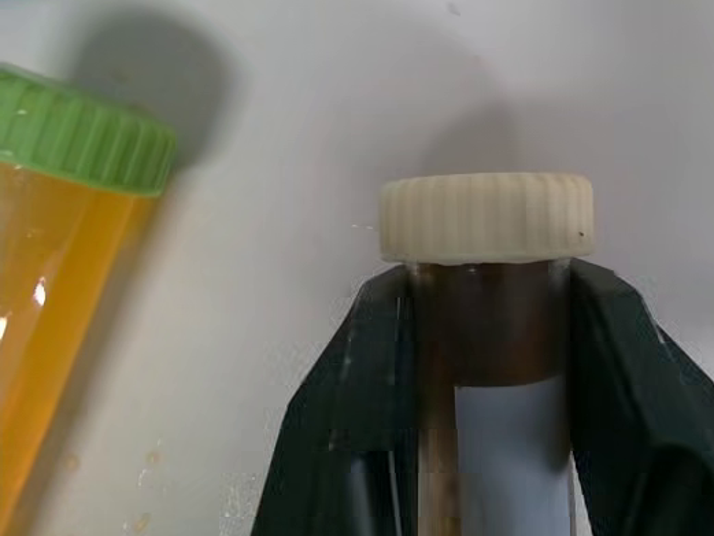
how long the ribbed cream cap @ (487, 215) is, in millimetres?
33

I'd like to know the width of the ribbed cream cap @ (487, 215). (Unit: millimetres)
13

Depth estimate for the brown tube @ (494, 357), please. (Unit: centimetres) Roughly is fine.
8

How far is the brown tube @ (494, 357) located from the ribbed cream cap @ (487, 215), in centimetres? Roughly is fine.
2

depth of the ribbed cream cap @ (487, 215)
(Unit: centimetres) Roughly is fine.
8

